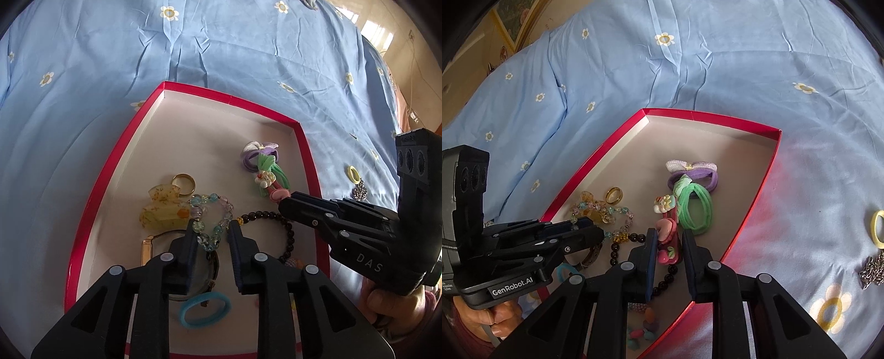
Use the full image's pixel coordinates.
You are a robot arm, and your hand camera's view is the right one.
Input: From the pink hair clip seen at x=667, y=243, how far is point x=626, y=278?
Output: Looks like 2.1 inches.
Input: Point x=691, y=64 and point x=694, y=260: distance?
Output: Roughly 15.6 inches in a straight line.
Input: camera-to-point x=691, y=64 minus camera-to-pink hair clip seen at x=667, y=243?
Output: That's about 7.4 inches.
